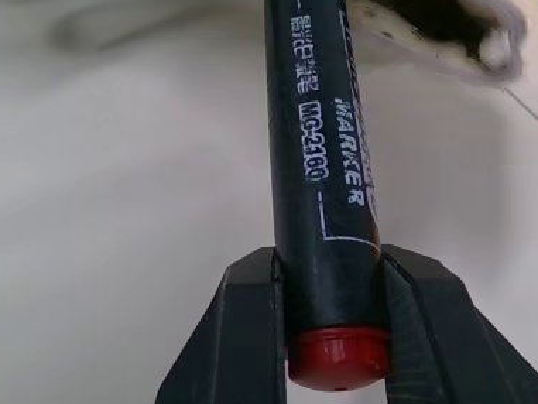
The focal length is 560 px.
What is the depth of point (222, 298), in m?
0.077
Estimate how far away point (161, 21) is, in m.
0.230
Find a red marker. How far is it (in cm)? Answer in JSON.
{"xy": [324, 204], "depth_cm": 9.4}
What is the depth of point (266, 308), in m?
0.074
